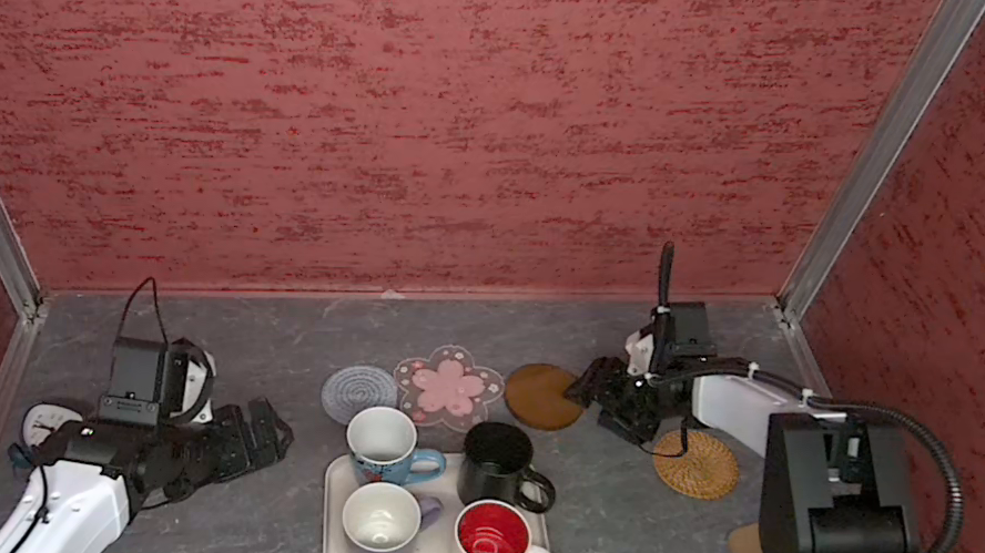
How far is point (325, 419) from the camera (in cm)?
109.3
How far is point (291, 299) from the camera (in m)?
1.252
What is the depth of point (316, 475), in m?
1.031
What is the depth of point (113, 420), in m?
0.660
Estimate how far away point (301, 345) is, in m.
1.185
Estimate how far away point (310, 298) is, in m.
1.255
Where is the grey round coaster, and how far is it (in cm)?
(347, 391), 111.9 cm
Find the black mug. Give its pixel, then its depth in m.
(495, 453), 0.954 m
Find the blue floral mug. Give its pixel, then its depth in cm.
(382, 439), 100.2 cm
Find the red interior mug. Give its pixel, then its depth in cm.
(490, 532), 95.6 cm
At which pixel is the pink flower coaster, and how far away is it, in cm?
(452, 389), 112.7 cm
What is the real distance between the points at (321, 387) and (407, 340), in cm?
15.6
